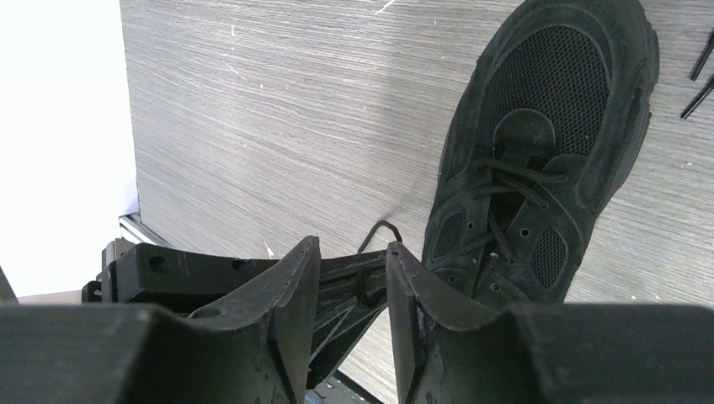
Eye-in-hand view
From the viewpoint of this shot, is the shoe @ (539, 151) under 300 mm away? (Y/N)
Y
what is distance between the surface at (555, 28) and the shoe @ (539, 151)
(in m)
0.057 m
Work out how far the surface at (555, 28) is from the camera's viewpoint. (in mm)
165 mm
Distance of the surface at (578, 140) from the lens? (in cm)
16.6 cm
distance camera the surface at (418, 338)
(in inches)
2.7 in
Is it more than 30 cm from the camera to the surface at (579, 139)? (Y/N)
N
